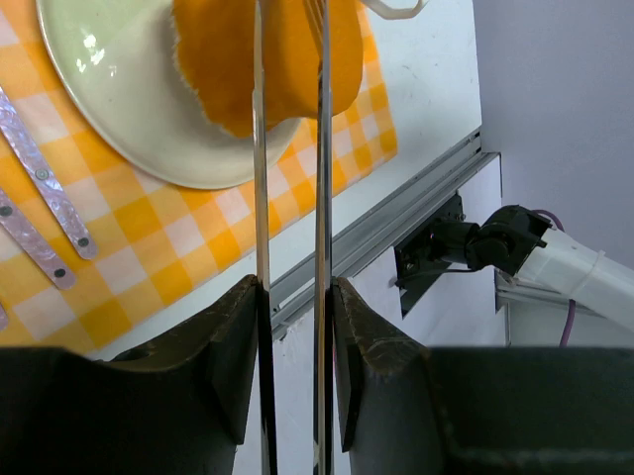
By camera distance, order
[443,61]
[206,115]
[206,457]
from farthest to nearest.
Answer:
[443,61] → [206,115] → [206,457]

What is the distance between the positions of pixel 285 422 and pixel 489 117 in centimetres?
64.2

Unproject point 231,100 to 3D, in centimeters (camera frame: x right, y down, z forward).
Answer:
(-5.0, -9.1, 25.0)

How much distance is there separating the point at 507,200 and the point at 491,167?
0.309 ft

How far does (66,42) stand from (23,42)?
21mm

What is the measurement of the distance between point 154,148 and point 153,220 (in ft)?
0.163

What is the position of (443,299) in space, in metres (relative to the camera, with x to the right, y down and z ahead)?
(0.229, 0.099, 0.663)

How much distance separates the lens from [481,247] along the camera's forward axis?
0.508 m

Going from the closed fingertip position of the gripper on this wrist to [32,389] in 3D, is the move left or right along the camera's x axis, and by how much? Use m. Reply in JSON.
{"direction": "left", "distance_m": 0.018}

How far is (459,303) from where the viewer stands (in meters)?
0.717

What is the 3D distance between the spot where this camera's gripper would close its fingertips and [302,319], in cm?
26.7

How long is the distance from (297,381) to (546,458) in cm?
40.8

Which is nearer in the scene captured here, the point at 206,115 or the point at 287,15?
the point at 287,15

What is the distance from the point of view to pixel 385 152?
46.4 cm

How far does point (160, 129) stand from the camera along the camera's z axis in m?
0.270

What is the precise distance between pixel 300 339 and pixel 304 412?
86mm

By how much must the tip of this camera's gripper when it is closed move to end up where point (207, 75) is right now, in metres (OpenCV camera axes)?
(-0.060, -0.122, 0.097)

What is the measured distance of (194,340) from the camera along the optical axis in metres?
0.084

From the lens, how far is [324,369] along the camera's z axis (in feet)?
0.432

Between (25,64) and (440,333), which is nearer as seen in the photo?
(25,64)

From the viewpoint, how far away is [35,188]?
0.733 ft

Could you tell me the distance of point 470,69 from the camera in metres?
0.636

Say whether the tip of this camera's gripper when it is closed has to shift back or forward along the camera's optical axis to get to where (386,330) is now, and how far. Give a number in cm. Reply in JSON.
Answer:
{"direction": "back", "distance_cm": 5.8}

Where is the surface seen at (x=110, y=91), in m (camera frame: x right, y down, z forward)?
(-0.126, -0.095, 0.244)

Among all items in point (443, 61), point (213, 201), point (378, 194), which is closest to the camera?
point (213, 201)

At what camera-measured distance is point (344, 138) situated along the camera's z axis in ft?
1.352
